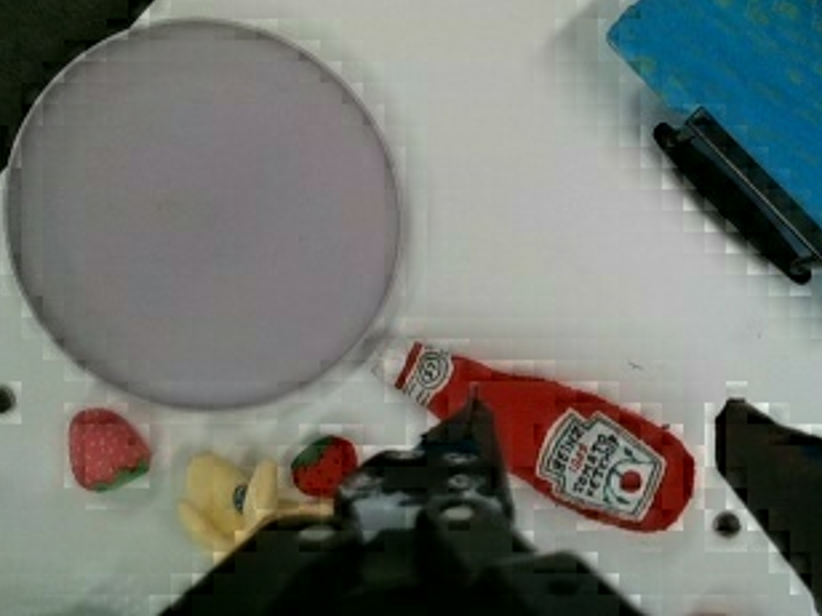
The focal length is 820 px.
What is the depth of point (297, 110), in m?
0.501
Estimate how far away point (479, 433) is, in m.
0.144
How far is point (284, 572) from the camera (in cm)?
9.6
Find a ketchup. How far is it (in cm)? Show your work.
Pixel: (588, 452)
Edge pixels: (388, 353), (686, 503)
Size in the image = sqrt((686 - 388)**2 + (503 - 353)**2) = 334 px
True size ~ 20.6 cm
Depth = focal length * true size / size in the image = 820 * 20.6 / 334 = 50.6 cm
